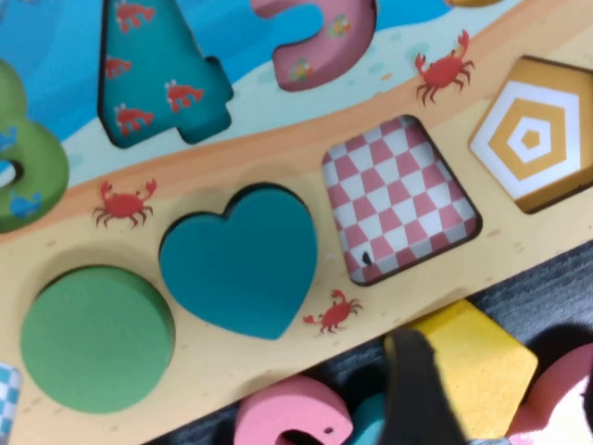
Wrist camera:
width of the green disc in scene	3.3 cm
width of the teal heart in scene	3.4 cm
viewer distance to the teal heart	12.8 cm
